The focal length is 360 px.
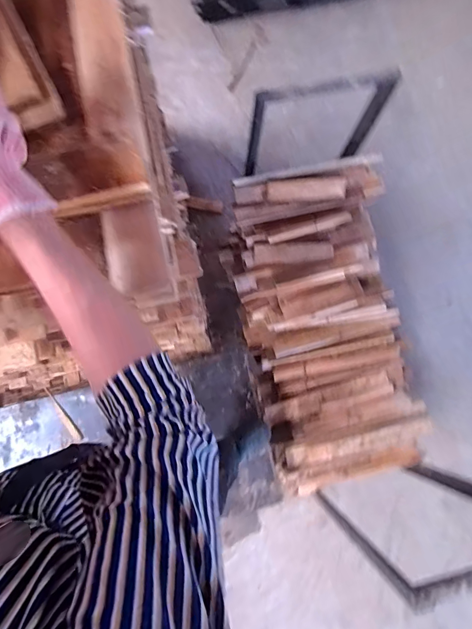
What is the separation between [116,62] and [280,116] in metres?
2.00

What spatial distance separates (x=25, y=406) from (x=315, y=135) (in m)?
2.15

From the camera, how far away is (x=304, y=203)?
1.30 m

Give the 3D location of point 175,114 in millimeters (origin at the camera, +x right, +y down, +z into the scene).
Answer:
(-437, -1452, 2492)

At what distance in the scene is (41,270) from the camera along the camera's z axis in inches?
10.40

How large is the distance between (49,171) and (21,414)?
113.3 centimetres

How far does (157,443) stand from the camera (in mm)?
251

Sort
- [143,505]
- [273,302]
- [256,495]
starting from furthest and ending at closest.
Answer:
[273,302] → [256,495] → [143,505]

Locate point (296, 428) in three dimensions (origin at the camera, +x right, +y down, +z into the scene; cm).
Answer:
(22.9, 42.9, 146.2)

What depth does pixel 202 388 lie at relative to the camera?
51.53 inches

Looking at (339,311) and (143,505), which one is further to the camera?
(339,311)

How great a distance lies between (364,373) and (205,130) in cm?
202.5

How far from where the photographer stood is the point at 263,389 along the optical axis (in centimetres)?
158.0

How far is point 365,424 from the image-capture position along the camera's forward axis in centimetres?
148.0

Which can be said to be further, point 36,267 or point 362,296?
point 362,296

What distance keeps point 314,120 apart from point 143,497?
2409 mm

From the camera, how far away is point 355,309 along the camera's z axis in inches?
56.31

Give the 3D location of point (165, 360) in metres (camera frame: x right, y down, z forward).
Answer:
(-0.057, 0.036, 0.297)

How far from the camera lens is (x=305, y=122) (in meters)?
2.18

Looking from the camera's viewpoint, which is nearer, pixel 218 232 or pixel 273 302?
pixel 273 302

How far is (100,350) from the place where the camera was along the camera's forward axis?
0.953 feet

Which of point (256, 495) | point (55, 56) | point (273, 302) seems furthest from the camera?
point (273, 302)

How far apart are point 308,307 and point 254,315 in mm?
213
